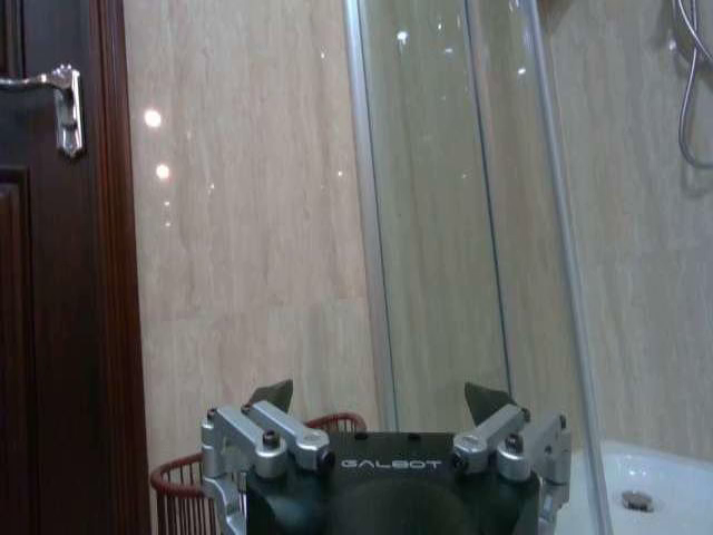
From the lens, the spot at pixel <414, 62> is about 0.752m away.
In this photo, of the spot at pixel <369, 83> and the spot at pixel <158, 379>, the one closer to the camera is the spot at pixel <158, 379>.
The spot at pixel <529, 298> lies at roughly 0.538m from the camera.
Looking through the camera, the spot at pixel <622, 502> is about 0.889m away.
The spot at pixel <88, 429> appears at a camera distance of 0.677m.
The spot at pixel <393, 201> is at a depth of 0.829m.
